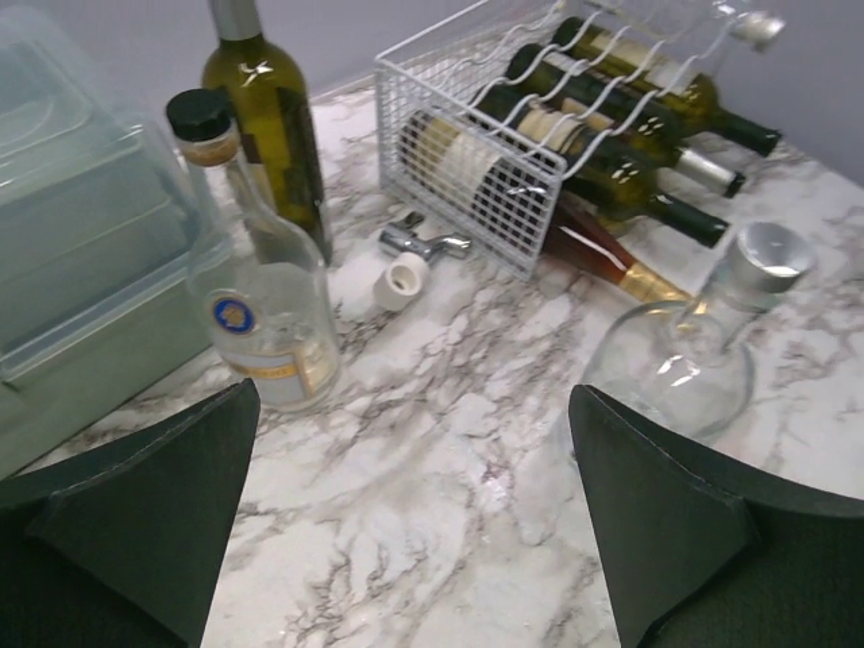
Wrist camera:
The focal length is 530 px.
how far ahead along the gripper direction is the silver cap @ (770, 257)
I need it in meters. -> Roughly 0.089 meters.
Relative to the hand, does the silver cap @ (770, 257) fall on the left or right? -> Going by the photo, right.
gripper pushed 0.11 meters where it points... still short of the marble @ (415, 512)? -> No.
